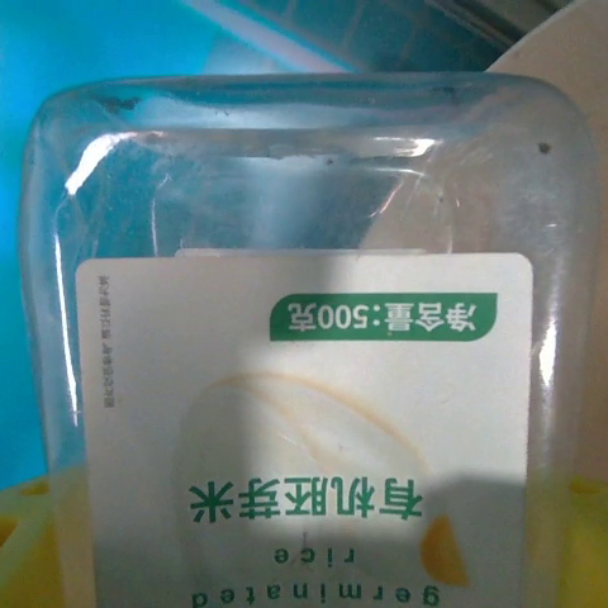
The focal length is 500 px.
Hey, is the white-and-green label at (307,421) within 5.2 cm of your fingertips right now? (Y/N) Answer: Y
